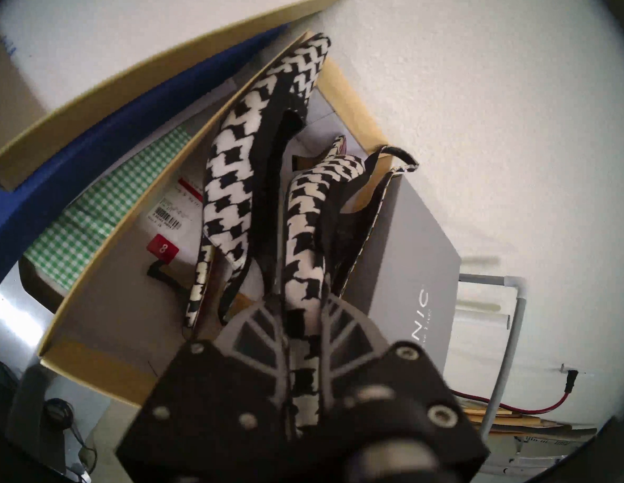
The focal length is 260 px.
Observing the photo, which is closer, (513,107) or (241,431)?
(241,431)

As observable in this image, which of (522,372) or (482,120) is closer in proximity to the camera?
(482,120)

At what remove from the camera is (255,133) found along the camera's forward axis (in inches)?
5.70

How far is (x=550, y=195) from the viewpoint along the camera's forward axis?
0.248 metres

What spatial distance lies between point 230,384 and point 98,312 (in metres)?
0.164

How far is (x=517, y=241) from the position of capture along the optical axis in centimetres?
32.6

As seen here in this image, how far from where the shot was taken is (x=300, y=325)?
10.8cm

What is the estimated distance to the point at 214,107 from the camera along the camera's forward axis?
23.4cm

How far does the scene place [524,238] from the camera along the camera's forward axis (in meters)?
0.316

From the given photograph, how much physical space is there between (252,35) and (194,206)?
0.138m

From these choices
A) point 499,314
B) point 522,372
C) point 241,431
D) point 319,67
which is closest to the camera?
point 241,431

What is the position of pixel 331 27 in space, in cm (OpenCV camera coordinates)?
(2.1, -21.6, 22.9)

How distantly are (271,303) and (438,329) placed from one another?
0.816 ft

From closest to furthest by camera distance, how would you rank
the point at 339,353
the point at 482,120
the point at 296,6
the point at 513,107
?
the point at 339,353 < the point at 296,6 < the point at 513,107 < the point at 482,120

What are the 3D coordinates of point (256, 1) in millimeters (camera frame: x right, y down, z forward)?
(-40, -177, 156)

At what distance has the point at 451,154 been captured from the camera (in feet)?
0.925

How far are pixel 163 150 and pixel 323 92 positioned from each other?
153 millimetres

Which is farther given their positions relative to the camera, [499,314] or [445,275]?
[499,314]

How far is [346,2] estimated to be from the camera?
20.2 centimetres

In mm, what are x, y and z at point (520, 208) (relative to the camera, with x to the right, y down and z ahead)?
(254, -38, 286)

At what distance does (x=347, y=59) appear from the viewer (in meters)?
0.250

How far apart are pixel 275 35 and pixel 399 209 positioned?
0.186 meters

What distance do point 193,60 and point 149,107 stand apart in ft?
0.114
